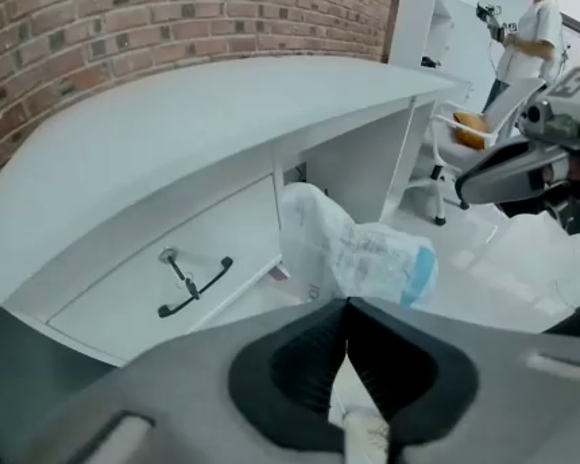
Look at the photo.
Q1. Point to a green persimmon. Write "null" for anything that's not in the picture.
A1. null

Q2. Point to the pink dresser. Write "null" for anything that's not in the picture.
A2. null

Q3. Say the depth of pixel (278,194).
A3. 29.4 cm.

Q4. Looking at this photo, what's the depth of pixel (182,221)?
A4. 21.1 cm.

